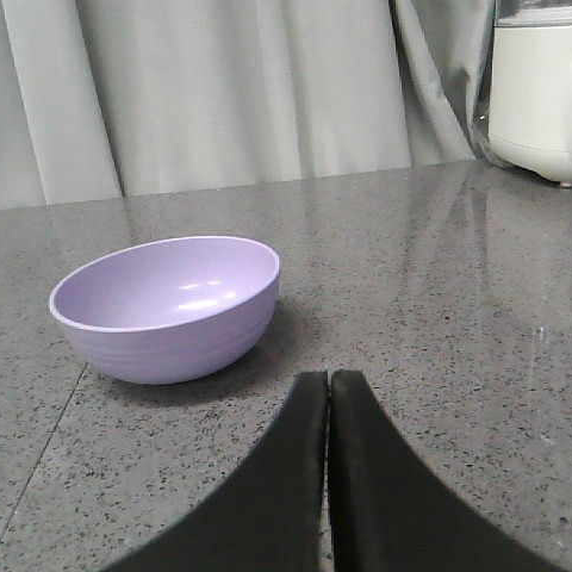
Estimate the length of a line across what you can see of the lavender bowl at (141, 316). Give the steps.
True size ≈ 11.5 cm
Edges: (64, 332), (276, 290)
Size in pixels = √((276 - 64)² + (332 - 290)²) = 216 px
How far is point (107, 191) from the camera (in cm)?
76.4
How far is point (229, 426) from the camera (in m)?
0.313
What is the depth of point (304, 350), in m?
0.377
